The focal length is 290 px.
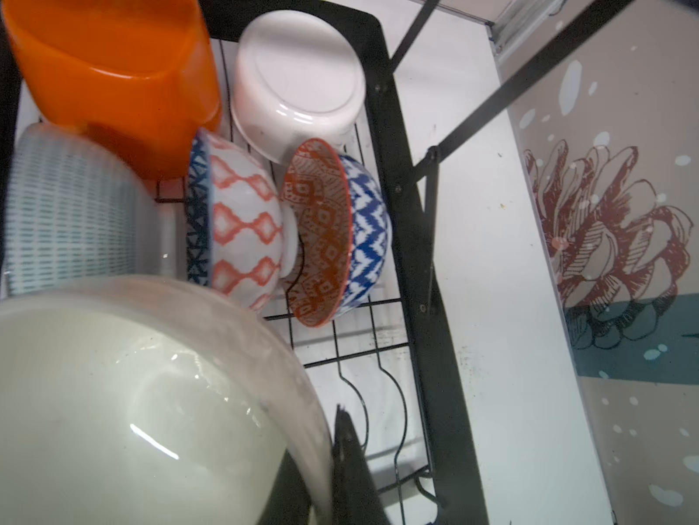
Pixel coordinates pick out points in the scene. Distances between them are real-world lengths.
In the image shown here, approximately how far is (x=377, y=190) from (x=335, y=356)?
0.142m

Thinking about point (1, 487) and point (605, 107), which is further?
point (605, 107)

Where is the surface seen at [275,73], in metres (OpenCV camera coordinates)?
(-0.054, -0.127, 0.206)

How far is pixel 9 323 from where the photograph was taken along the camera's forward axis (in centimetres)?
6.4

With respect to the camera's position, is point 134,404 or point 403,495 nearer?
point 134,404

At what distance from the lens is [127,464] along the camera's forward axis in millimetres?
107

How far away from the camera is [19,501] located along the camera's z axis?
8.7 cm

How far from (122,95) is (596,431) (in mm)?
595

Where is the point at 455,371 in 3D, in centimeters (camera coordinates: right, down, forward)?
(7.4, 7.2, 21.8)

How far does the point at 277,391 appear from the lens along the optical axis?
6.5 centimetres

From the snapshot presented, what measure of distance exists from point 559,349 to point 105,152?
1.490ft

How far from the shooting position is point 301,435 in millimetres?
66

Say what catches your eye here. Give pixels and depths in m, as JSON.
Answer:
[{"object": "orange bowl", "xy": [118, 68], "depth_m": 0.140}, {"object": "white bowl", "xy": [299, 77], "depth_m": 0.213}, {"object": "red-patterned bowl", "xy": [245, 228], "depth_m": 0.133}, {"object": "blue-patterned bowl", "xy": [363, 228], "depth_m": 0.156}]

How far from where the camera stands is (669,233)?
353 millimetres

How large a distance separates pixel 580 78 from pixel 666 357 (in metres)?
0.340

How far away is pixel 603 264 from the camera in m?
0.407

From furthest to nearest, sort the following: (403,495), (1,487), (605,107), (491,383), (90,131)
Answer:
(605,107), (491,383), (403,495), (90,131), (1,487)

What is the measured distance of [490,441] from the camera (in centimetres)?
30.0
